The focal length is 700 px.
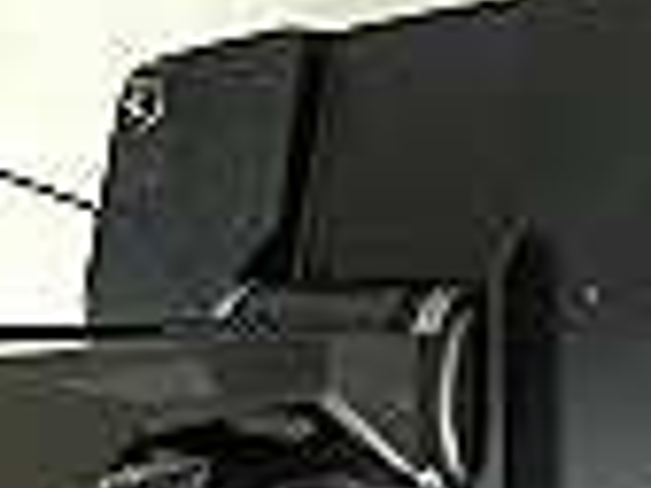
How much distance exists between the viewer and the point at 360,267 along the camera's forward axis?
56.6cm

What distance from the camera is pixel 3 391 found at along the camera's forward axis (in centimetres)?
19.4

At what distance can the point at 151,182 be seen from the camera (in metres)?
0.672

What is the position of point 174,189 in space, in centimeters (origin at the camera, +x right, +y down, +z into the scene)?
(-14.1, -5.1, 65.3)

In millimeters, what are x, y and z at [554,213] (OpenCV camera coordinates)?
(148, -20, 455)

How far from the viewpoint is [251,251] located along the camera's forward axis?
0.587 m

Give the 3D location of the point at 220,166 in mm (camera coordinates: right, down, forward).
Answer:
(-94, -70, 628)

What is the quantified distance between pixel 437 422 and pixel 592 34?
0.274m

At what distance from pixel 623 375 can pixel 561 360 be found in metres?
0.036

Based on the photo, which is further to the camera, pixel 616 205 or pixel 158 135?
pixel 158 135

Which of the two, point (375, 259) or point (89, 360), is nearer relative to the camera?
point (89, 360)

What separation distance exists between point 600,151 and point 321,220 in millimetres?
238

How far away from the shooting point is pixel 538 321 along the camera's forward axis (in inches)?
17.65

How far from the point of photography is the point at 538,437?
1.438ft

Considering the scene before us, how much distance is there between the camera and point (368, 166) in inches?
23.21

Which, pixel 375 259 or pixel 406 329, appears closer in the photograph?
pixel 406 329

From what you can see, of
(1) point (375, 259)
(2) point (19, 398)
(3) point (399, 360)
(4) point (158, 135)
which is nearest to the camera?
(2) point (19, 398)

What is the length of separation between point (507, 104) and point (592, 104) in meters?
0.080

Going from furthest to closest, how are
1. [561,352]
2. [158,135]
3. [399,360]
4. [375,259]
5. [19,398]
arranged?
[158,135]
[375,259]
[561,352]
[399,360]
[19,398]

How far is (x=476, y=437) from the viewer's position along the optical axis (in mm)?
422

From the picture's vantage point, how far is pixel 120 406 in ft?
0.742

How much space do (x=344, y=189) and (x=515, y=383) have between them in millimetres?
225

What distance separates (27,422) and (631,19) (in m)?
0.430
